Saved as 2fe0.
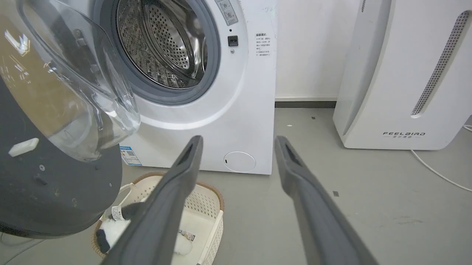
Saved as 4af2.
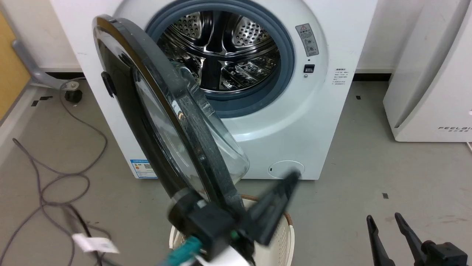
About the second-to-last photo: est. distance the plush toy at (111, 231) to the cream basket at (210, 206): 0.250m
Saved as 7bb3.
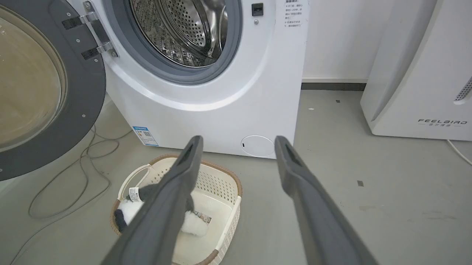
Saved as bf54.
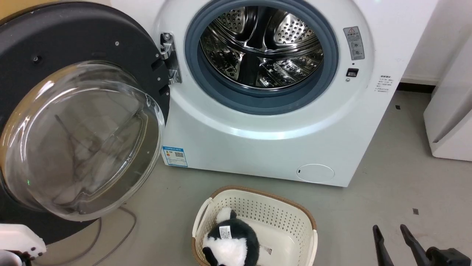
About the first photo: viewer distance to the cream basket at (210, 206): 0.541m
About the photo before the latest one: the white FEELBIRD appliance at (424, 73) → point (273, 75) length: 0.431m
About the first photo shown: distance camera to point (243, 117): 0.514m
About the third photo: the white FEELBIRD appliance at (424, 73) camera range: 0.472m
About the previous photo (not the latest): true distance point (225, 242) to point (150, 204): 0.389m
